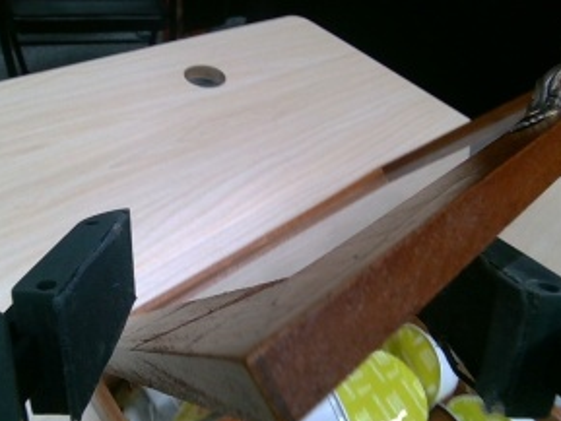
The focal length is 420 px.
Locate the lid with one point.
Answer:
[371, 284]

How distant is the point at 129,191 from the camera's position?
346 millimetres

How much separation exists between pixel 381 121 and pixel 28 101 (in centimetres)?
38.3

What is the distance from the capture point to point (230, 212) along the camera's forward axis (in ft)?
1.172

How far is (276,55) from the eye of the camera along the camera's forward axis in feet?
1.853

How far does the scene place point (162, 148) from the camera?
0.392m

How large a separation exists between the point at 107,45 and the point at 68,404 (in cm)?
177.3

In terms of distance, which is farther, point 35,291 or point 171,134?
point 171,134

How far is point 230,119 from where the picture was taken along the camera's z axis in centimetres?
44.7

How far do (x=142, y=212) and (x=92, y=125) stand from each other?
12.3 centimetres

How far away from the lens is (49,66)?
1.428 m

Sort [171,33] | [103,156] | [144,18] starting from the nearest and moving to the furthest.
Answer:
[103,156] → [144,18] → [171,33]

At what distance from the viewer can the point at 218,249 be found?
328 mm

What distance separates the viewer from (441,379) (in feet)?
0.807

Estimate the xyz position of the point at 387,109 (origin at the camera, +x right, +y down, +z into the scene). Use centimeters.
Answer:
(12.8, -12.2, 52.9)

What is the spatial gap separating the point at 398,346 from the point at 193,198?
198 millimetres

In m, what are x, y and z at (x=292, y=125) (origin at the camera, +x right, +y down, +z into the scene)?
(0.011, -0.093, 0.464)

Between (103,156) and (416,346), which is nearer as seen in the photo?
(416,346)
